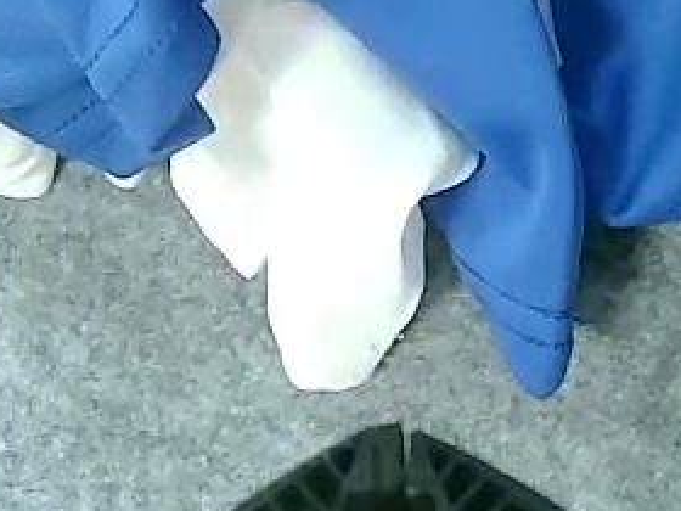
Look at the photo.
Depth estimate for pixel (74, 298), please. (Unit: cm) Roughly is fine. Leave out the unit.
30
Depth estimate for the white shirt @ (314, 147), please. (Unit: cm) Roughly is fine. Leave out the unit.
22
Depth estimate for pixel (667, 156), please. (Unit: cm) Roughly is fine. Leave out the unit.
20
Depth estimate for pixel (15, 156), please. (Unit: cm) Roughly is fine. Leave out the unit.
28
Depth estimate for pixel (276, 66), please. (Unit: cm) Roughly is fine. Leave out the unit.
22
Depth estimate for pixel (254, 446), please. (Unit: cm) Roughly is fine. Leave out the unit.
28
